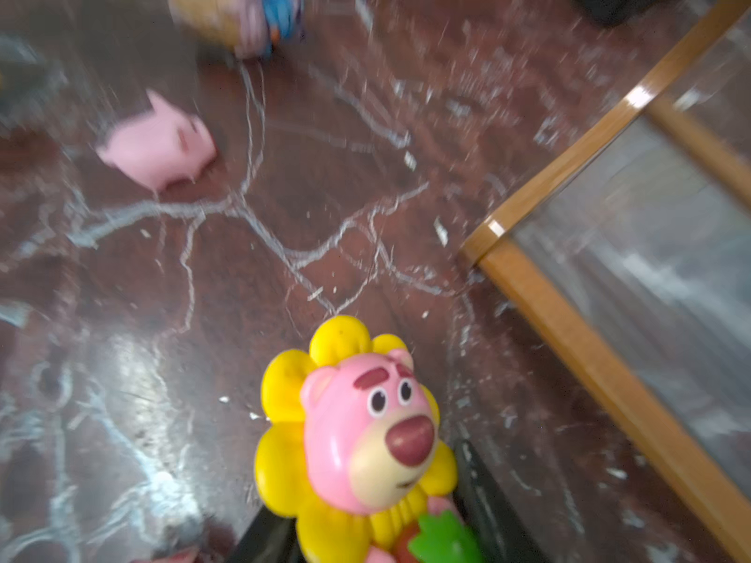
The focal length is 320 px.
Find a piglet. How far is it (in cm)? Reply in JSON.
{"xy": [160, 147], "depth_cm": 15.5}
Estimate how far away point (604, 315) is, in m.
0.181
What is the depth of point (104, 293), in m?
0.152
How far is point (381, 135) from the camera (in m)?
0.205
